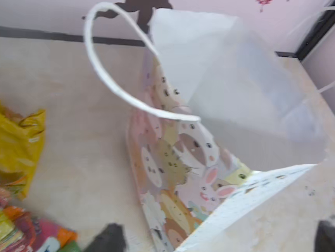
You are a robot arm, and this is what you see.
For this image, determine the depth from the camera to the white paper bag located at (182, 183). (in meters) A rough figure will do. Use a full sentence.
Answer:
The range from the camera to the white paper bag located at (182, 183) is 0.28 meters.
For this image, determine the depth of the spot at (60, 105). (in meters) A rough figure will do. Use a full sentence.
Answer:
The range from the camera to the spot at (60, 105) is 0.50 meters.
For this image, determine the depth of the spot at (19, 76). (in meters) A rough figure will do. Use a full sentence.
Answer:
The range from the camera to the spot at (19, 76) is 0.50 meters.
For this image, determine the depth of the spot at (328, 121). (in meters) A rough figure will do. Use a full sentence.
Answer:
The range from the camera to the spot at (328, 121) is 0.72 meters.
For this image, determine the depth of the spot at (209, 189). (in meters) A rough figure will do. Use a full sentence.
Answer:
The range from the camera to the spot at (209, 189) is 0.26 meters.
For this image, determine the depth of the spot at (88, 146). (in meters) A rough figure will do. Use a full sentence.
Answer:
The range from the camera to the spot at (88, 146) is 0.48 meters.
